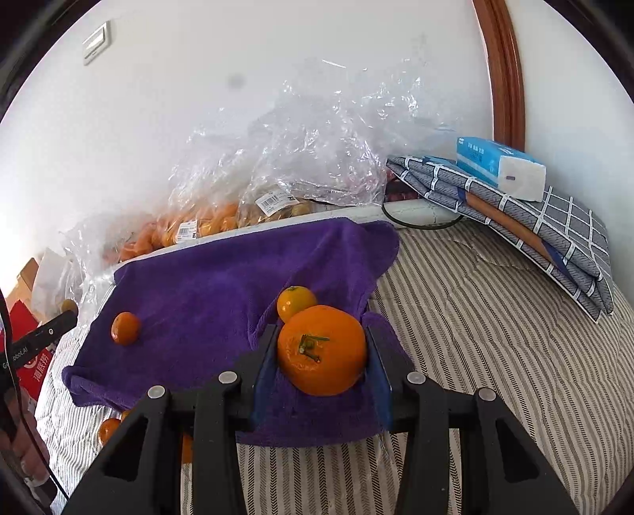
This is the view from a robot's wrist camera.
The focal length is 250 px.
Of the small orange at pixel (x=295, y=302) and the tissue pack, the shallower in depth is the small orange.
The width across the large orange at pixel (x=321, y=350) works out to 38 mm.
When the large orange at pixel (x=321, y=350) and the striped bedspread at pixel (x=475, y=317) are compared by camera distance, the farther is the striped bedspread.
